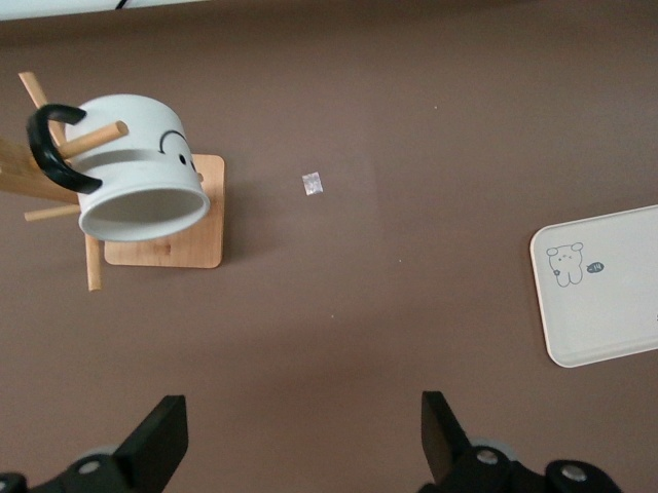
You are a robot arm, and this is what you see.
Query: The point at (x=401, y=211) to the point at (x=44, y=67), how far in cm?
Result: 54.7 cm.
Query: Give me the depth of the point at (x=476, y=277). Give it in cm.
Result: 59.8 cm.
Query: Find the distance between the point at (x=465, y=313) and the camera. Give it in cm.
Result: 59.8 cm.
